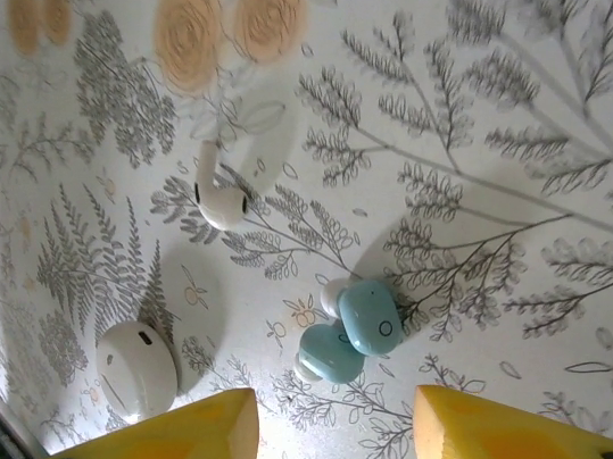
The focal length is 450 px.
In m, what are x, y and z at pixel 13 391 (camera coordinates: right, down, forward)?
(-0.258, 0.143, 0.399)

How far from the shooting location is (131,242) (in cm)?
22.0

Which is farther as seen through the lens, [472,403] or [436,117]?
[436,117]

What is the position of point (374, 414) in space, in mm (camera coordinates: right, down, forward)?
(22, 59, 140)

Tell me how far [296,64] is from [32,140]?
0.694 feet

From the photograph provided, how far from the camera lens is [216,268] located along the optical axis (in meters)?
0.180

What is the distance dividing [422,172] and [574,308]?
0.160ft

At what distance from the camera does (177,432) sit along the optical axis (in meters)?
0.072

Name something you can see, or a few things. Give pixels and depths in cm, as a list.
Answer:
- white earbud (223,201): 15.5 cm
- white pebble case (137,367): 19.9 cm

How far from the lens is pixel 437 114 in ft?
0.363

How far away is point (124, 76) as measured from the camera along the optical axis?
198 millimetres

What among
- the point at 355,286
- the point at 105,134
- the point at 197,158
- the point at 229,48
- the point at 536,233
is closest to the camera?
the point at 536,233

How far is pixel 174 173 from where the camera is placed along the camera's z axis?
18.7 cm

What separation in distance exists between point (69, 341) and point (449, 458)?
28.9cm

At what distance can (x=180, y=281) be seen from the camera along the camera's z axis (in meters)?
0.198

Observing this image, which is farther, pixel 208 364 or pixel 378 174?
pixel 208 364

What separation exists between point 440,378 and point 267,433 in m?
0.086

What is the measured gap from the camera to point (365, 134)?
12.5cm
